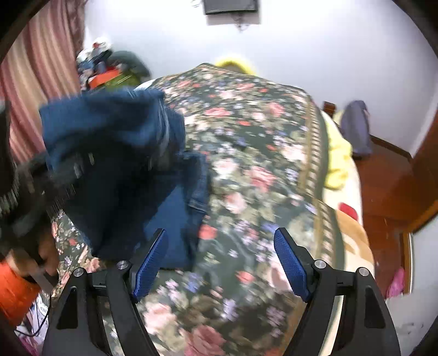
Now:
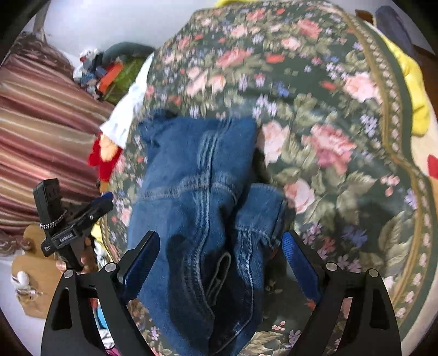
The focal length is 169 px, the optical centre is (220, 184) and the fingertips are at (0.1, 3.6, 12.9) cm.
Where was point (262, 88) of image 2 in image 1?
[229, 137]
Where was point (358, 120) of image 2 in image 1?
[284, 170]
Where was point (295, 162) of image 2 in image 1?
[237, 182]
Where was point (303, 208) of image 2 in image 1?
[236, 210]
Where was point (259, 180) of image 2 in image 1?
[207, 188]
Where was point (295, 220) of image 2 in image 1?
[229, 216]
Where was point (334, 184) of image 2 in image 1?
[259, 198]
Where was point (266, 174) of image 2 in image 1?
[215, 185]
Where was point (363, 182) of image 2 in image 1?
[279, 197]
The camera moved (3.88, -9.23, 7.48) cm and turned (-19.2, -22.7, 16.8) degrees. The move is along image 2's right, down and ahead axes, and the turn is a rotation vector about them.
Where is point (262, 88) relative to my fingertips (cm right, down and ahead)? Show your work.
In image 1: (229, 137)
Lens distortion: too large to triangulate
Depth by eye ≈ 17.7 cm
Right of the camera ≈ 5.0 cm
Down from the camera ≈ -11.8 cm
Offset = (right, down, depth) - fingertips = (5.0, -11.8, 17.7) - (0.1, 3.6, 12.9) = (4.9, -15.4, 4.8) cm
Between the fingers? no
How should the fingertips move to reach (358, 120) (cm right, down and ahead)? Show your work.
In image 1: (284, 170)
Lens distortion: too large to triangulate
Depth by eye ≈ 14.4 cm
Right of the camera ≈ 17.0 cm
Down from the camera ≈ -8.0 cm
Offset = (right, down, depth) - fingertips = (17.0, -8.0, 14.4) - (0.1, 3.6, 12.9) = (16.9, -11.6, 1.5) cm
Between the fingers? no
